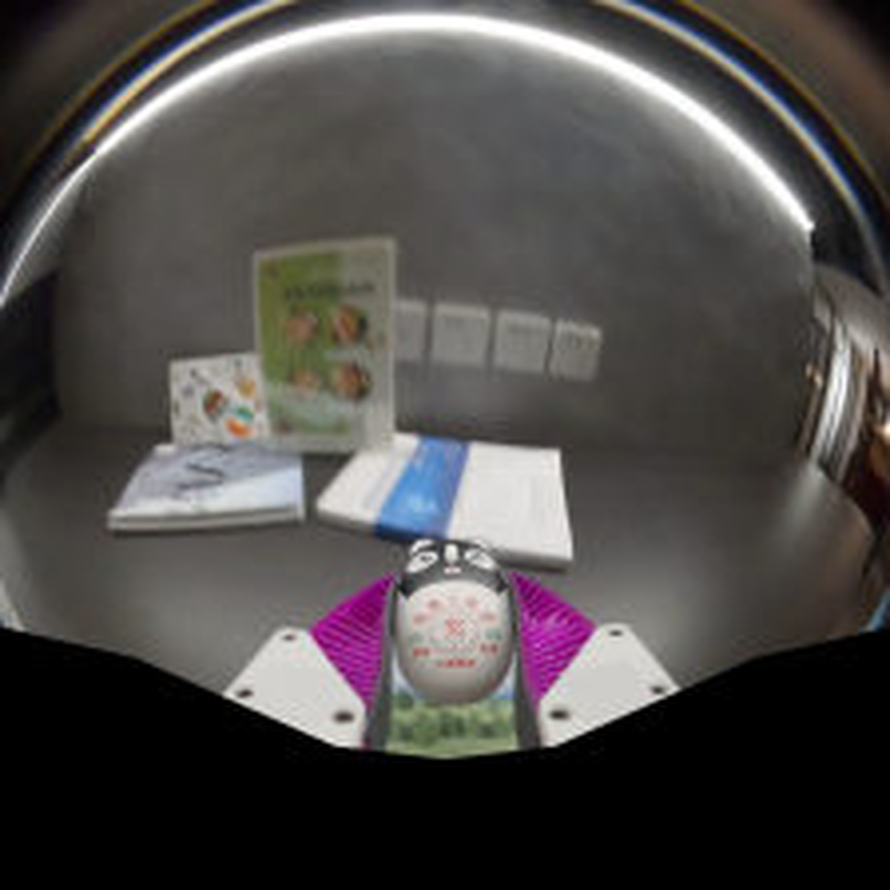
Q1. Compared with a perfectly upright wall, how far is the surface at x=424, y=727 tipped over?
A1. 89°

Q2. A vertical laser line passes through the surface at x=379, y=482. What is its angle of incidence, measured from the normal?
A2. 1°

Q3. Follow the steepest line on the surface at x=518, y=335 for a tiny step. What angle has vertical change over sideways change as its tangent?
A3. 89°

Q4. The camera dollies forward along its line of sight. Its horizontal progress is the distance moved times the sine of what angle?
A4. 64°

